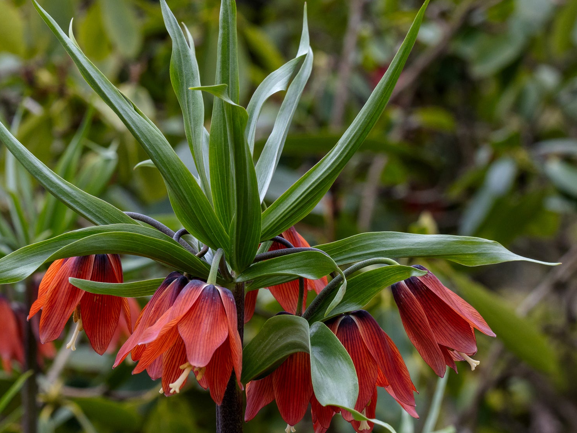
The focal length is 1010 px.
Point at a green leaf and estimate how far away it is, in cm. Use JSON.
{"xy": [85, 247], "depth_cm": 39.8}
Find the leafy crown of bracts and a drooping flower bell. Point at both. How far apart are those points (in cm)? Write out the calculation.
Leafy crown of bracts: at (234, 201), depth ≈ 42.0 cm
Drooping flower bell: at (373, 368), depth ≈ 43.9 cm
Difference in the image plane ≈ 9.5 cm
Depth difference = 43.9 - 42.0 = 1.9 cm
Distance = √(difference in the image plane² + depth difference²) = √(9.5² + 1.9²) = 9.7 cm
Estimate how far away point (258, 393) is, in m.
0.454
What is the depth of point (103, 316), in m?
0.473
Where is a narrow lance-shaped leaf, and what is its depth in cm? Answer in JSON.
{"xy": [234, 136], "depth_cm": 40.7}
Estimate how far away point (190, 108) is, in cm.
45.3
